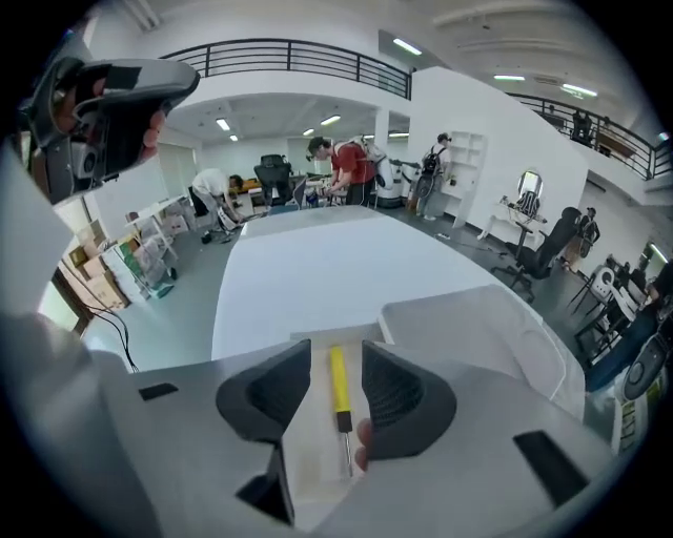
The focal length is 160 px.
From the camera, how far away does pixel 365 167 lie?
56.36 inches

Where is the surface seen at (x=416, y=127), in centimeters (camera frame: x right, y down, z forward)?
(176.5, -311.4, 264.2)

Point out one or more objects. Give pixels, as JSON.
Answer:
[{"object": "box", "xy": [307, 446]}]

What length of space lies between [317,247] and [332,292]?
0.618 feet

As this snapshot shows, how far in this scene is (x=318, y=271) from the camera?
14.60 inches

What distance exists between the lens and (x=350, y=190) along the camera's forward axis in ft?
5.248

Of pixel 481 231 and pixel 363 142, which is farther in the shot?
pixel 481 231

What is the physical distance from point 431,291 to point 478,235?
308.8cm

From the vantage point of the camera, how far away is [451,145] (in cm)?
218.1

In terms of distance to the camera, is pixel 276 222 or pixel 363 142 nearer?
pixel 276 222

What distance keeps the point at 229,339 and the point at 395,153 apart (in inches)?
287.11

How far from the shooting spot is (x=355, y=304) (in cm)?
29.3

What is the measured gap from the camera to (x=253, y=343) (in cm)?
22.3

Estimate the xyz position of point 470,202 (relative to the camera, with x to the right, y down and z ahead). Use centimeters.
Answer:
(243.0, -118.9, 228.9)

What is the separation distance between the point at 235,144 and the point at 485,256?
772.4 centimetres

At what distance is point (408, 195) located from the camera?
3057 mm

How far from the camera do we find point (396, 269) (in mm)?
379

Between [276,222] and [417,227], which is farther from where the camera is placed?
[417,227]
